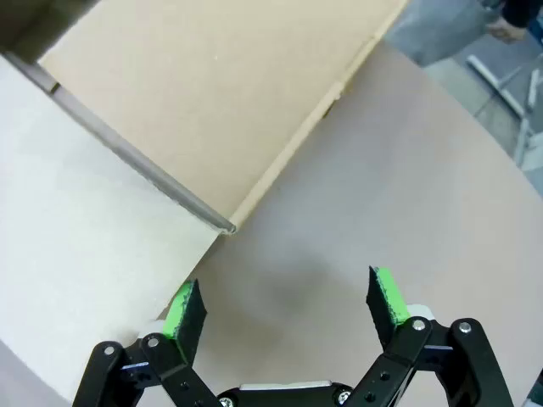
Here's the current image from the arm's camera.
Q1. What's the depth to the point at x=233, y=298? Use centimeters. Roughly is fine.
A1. 24 cm.

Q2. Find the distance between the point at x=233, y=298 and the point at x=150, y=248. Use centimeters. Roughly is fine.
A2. 13 cm.

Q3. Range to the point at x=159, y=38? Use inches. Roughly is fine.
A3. 4 in.

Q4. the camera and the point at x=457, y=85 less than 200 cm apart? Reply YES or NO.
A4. YES.

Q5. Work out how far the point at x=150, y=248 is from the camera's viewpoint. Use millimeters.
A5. 131 mm.

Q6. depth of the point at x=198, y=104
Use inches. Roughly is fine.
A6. 5 in.

